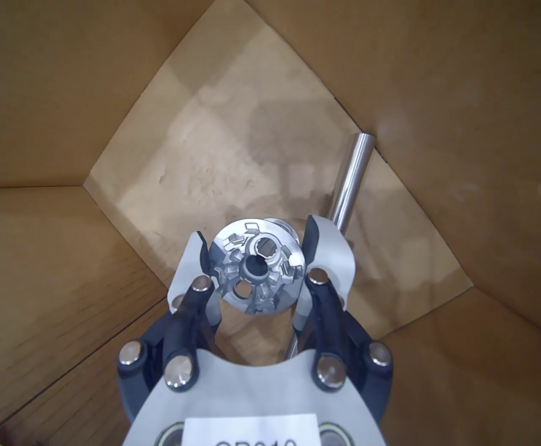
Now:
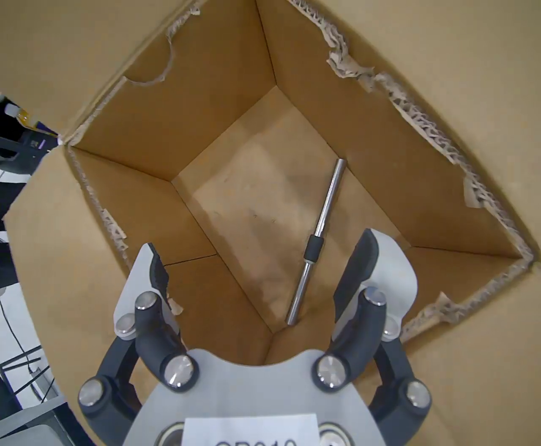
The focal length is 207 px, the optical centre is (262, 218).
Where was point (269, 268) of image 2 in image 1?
[248, 311]
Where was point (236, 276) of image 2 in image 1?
hidden
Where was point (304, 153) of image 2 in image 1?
[293, 119]
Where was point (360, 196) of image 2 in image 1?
[397, 199]
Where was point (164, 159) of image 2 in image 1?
[43, 158]
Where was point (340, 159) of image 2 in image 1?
[364, 133]
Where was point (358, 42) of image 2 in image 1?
out of view
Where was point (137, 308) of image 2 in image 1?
on the gripper
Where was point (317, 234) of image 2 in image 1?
hidden
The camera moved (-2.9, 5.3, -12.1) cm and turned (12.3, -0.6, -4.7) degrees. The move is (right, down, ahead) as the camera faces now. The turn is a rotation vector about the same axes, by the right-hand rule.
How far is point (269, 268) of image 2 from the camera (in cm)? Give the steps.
In image 1: (248, 311)
Lens distortion: small
Corrected for the turn = (248, 311) rotated by (-12.3, 0.6, 4.7) degrees = (238, 369)
Disparity in y = 369 - 268 = 101 px
Pixels from centre = 369 - 218 = 151 px
Depth = (focal length · move down - pixels from centre · move ahead) / disparity = (207 · 5.3 - 151 · (-12.1)) / 101 = (1097.1 - (-1827.1)) / 101 = 2924.2 / 101 = 29.0 cm
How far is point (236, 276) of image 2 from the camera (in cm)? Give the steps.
In image 1: hidden, so can't triangulate
Estimated depth ≈ 30.1 cm
